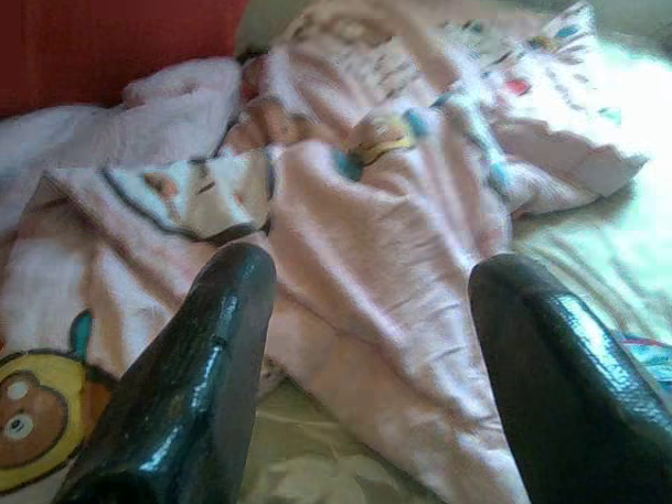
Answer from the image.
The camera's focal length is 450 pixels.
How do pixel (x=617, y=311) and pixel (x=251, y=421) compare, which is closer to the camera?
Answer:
pixel (x=251, y=421)
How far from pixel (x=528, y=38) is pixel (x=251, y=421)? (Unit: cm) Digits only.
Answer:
111.1
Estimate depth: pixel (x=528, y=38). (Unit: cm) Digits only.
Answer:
96.9
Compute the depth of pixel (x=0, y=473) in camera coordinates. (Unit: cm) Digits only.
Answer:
24.5
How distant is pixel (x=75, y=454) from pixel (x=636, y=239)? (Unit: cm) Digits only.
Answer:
58.5
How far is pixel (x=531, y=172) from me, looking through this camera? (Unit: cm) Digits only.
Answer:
48.4
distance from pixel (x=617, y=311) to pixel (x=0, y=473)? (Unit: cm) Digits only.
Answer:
49.7
